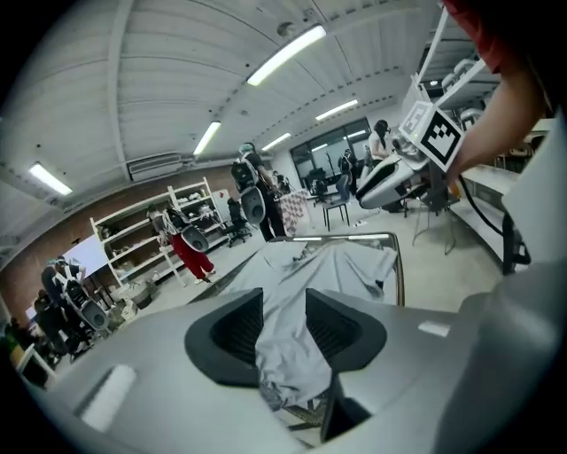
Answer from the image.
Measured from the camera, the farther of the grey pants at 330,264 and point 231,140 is point 231,140.
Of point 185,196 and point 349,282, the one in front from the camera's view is point 349,282.
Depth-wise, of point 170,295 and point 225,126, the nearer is point 170,295.
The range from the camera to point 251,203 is 1.64m.
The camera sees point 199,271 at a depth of 1.92m.
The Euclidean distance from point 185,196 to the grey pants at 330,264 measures 4.21m.
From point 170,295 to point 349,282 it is 2.77m.
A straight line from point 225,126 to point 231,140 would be 0.89m long.
